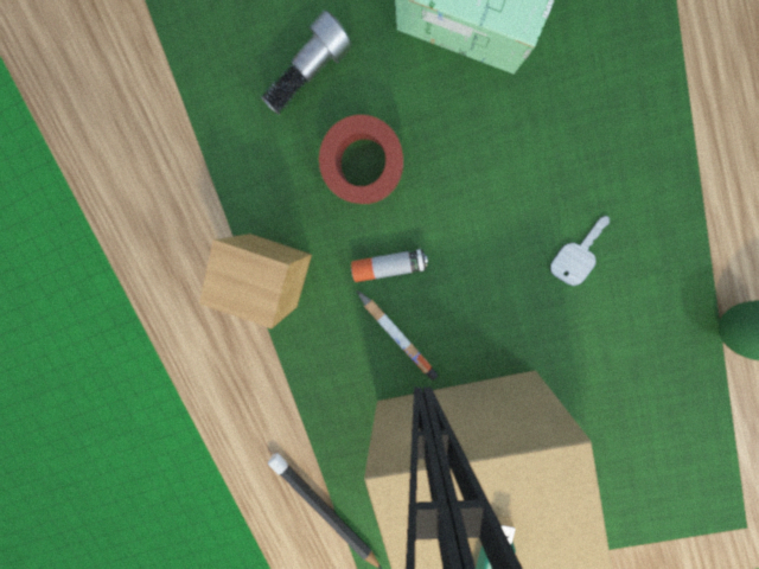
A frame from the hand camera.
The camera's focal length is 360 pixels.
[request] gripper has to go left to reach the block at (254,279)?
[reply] yes
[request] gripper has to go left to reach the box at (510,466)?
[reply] no
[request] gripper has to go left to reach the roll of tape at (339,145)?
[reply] yes
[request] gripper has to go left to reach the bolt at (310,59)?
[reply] yes
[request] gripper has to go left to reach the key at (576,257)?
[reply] no
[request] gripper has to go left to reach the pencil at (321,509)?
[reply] yes
